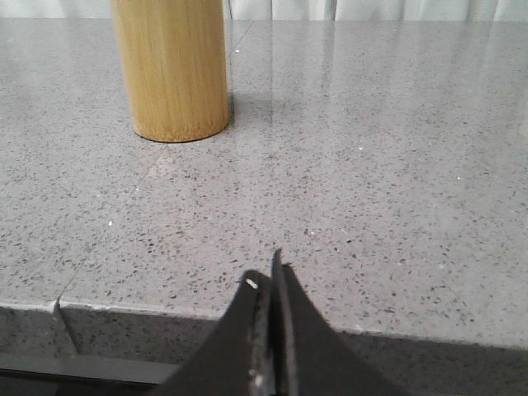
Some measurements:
> In the direction the gripper is pointing, how far off is the tan bamboo cylinder?
19.5 cm
> Where do I need to move, side to side and up and down, to be pointing at the tan bamboo cylinder?
6.6 cm left, then 6.8 cm up
